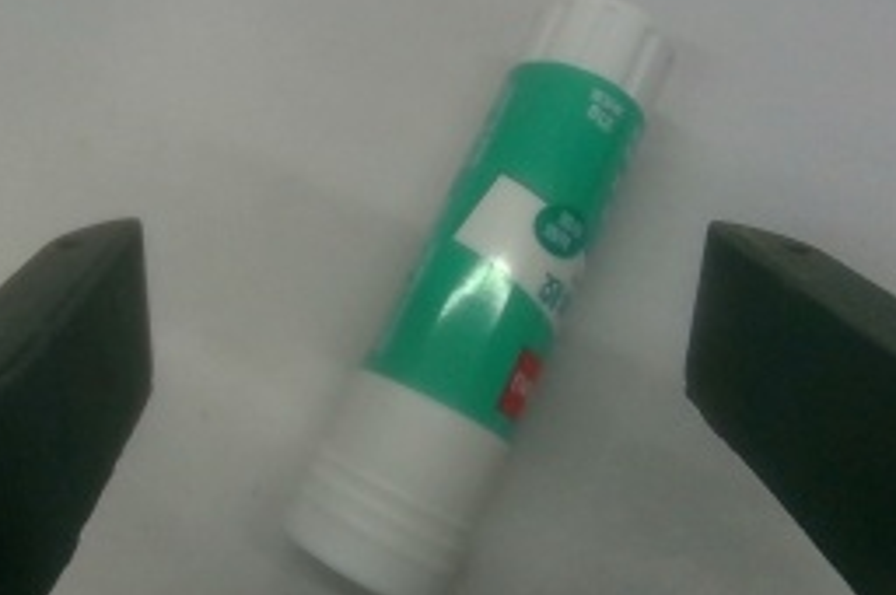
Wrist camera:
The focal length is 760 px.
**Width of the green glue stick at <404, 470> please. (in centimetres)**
2.2 centimetres

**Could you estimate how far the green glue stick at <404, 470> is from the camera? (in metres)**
0.104 metres

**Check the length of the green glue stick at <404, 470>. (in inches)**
3.8 inches

